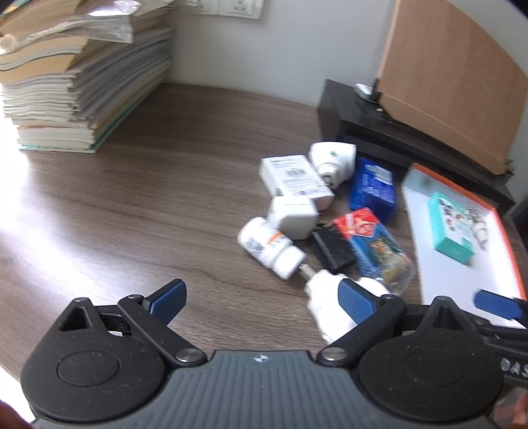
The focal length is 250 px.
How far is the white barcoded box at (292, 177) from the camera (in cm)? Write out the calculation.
Real size ≈ 9.0 cm
Endpoints: (259, 168), (329, 188)
Apparent size = √((329 - 259)² + (188 - 168)²) = 73 px
Depth = focal length · real size / apparent size = 250 · 9.0 / 73 = 30.8 cm
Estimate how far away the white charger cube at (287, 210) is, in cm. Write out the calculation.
Real size ≈ 5.0 cm
Endpoints: (272, 200), (313, 228)
Apparent size = √((313 - 272)² + (228 - 200)²) = 50 px
Depth = focal length · real size / apparent size = 250 · 5.0 / 50 = 25.0 cm
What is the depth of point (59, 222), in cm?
21.4
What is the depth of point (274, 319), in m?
0.203
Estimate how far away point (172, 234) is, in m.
0.237
